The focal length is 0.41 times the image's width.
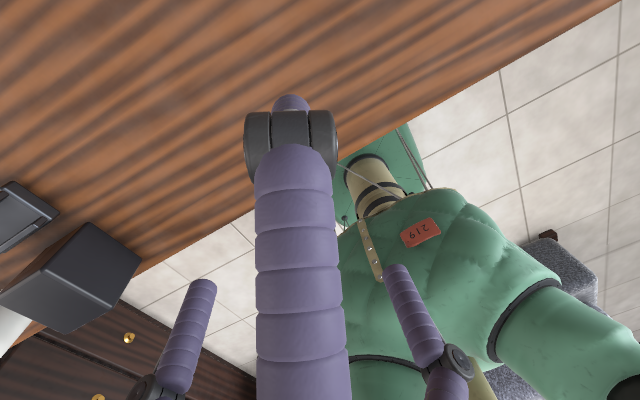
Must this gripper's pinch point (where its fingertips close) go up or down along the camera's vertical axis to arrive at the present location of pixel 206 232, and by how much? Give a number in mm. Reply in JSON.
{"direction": "down", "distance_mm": 31}

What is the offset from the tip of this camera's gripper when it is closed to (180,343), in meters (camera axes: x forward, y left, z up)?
(-0.021, 0.046, -0.041)

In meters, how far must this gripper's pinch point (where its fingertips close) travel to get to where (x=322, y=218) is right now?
0.090

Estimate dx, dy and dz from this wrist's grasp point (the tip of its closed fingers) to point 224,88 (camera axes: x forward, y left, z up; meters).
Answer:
(0.169, 0.094, 0.138)

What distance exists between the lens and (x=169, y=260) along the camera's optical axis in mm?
1469

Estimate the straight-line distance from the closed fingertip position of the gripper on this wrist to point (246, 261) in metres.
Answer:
1.487

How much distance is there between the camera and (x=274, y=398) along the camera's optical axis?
36mm

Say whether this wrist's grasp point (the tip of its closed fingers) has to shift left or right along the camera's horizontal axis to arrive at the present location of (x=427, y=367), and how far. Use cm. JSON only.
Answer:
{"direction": "right", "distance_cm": 5.4}

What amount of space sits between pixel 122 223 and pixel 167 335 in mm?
1681

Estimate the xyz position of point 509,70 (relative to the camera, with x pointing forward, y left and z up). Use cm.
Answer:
(110.4, -75.8, 51.8)

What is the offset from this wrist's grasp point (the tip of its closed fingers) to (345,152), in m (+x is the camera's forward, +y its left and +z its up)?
(0.225, -0.043, 0.078)

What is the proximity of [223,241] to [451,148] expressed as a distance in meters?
1.206

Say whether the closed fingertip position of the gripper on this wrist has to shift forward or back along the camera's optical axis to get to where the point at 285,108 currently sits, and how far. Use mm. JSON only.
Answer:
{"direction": "back", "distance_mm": 54}

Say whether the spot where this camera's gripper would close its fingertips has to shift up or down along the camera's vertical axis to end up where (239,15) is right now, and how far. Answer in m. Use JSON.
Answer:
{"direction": "up", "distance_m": 0.195}

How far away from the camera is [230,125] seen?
0.322 m

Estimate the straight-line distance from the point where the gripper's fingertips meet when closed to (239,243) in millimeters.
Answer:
1401

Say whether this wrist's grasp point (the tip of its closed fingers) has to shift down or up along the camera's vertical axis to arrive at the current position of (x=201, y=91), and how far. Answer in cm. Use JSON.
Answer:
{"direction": "up", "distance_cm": 13.5}

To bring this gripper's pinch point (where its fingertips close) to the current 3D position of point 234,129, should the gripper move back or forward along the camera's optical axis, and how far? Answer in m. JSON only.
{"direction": "forward", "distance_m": 0.194}

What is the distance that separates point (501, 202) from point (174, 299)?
1.929 meters

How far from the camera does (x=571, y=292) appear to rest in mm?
1375
